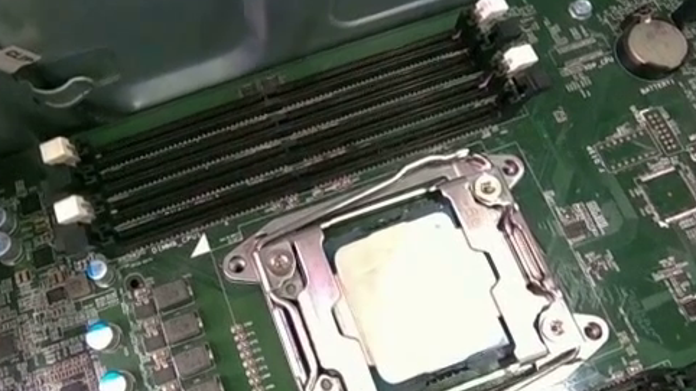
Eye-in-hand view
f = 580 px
**Give me the width of the cpu located at <418, 293>, please. Roughly is fine. Reply in plain English.**
I'd put it at 2 inches.

**Quick one: depth of the green motherboard located at <627, 163>? Roughly is fine. Reply in plain English.**
I'd say 7 inches.

**Tell me the distance from the viewpoint to the cpu located at <418, 293>. Roughly is fine. Reply in plain English.**
The cpu located at <418, 293> sits about 7 inches away.

